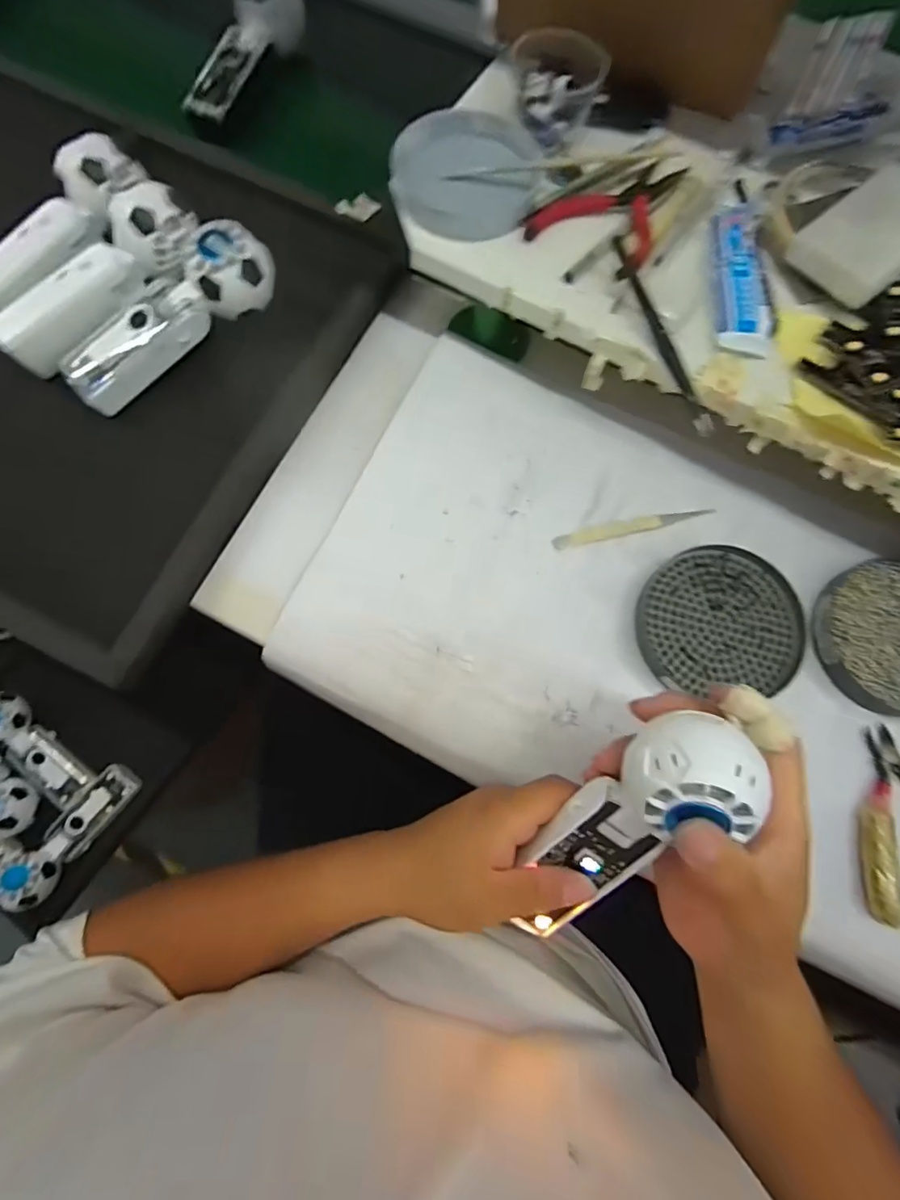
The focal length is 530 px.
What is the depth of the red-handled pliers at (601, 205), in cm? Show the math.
Opposite edges: (524, 238), (687, 168)
True size parallel to the image plane ≈ 12.2 cm
Apparent size = sqrt((687 - 524)^2 + (238 - 168)^2) = 177 px
Distance = focal length * true size / apparent size = 530 * 12.2 / 177 = 36.5 cm
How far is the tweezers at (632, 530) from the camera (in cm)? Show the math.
Opposite edges: (552, 542), (713, 511)
True size parallel to the image plane ≈ 12.5 cm
Apparent size = sqrt((713 - 552)^2 + (542 - 511)^2) = 164 px
Distance = focal length * true size / apparent size = 530 * 12.5 / 164 = 40.4 cm
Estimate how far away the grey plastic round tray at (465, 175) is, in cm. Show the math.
Opposite edges: (389, 175), (541, 175)
True size parallel to the image plane ≈ 10.7 cm
Apparent size = 541 - 389 = 152 px
Distance = focal length * true size / apparent size = 530 * 10.7 / 152 = 37.3 cm
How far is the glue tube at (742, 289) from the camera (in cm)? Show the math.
Opposite edges: (738, 203), (748, 356)
True size parallel to the image plane ≈ 10.0 cm
Apparent size = sqrt((748 - 738)^2 + (356 - 203)^2) = 153 px
Distance = focal length * true size / apparent size = 530 * 10.0 / 153 = 34.6 cm
